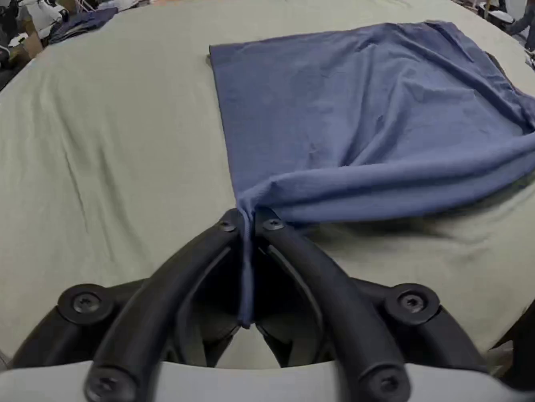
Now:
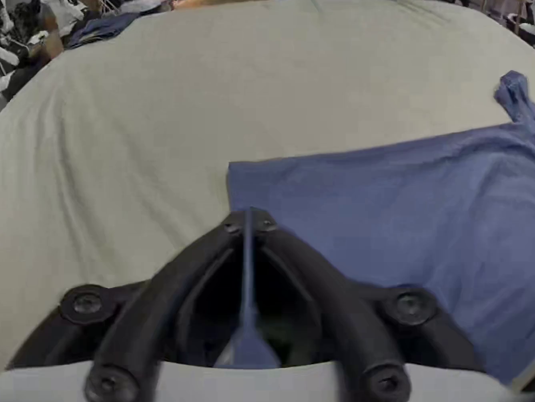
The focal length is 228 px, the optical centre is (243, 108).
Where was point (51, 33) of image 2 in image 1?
[30, 36]
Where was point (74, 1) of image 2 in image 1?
[52, 3]
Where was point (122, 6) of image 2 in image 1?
[99, 6]
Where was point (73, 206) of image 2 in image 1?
[72, 155]
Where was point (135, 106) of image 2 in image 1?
[124, 78]
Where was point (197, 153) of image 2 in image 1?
[177, 103]
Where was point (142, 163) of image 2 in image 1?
[132, 115]
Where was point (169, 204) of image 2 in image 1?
[155, 139]
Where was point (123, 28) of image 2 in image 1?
[106, 21]
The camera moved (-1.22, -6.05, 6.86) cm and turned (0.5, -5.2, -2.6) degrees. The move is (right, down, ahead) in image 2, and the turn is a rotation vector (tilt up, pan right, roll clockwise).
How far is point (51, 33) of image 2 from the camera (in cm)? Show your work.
Same point in image 1: (30, 36)
Lens distortion: too large to triangulate
Estimated depth ~ 202.4 cm
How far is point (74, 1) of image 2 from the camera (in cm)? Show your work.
Same point in image 1: (52, 3)
Lens distortion: too large to triangulate
Estimated depth ~ 251.9 cm
